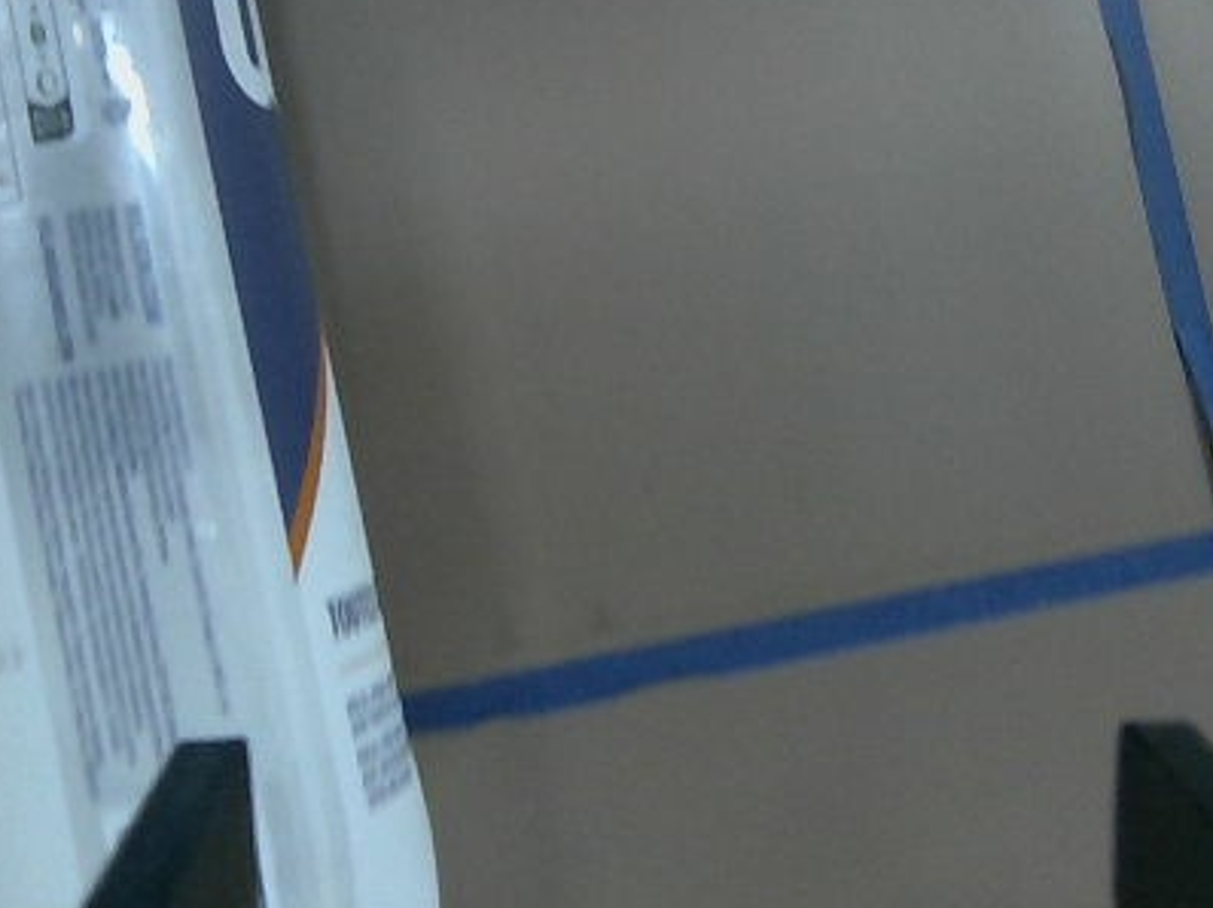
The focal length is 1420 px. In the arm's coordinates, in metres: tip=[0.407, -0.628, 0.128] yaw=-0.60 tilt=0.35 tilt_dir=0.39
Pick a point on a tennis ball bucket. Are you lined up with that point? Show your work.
Tennis ball bucket: at (111, 492)
Going straight down, the gripper lands at: (510, 657)
Offset right in the image ≈ -0.070 m
Offset up in the image ≈ 0.033 m
Image right, in the arm's axes = (cos(yaw), sin(yaw)) = (cos(-0.60), sin(-0.60)) = (0.825, -0.565)
Image up, in the arm's axes = (-sin(yaw), cos(yaw)) = (0.565, 0.825)
Move = offset right * image right + offset up * image up = -0.070 * (0.825, -0.565) + 0.033 * (0.565, 0.825) = (-0.039, 0.067) m
Target = tip + move = (0.407, -0.628) + (-0.039, 0.067) = (0.368, -0.561) m
Distance to move = sqrt((-0.039)^2 + 0.067^2) = 0.078 m
Lined up (within 0.02 m)? 0.078 >= 0.02, so no
